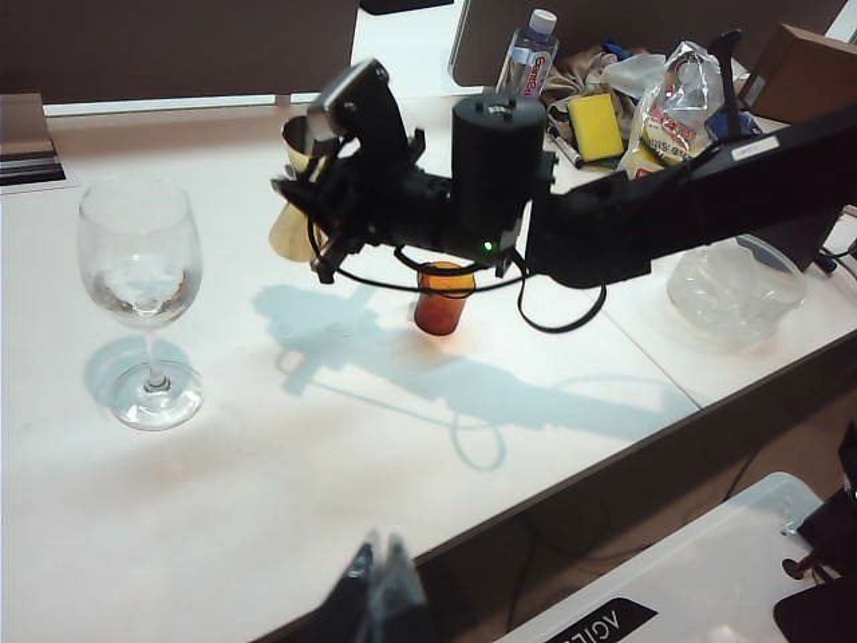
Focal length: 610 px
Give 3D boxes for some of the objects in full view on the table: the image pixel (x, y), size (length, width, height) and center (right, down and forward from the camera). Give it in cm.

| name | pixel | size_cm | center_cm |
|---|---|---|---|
| clear wine glass | [139, 252] | [7.4, 6.8, 19.5] | [-21.4, -0.4, 47.1] |

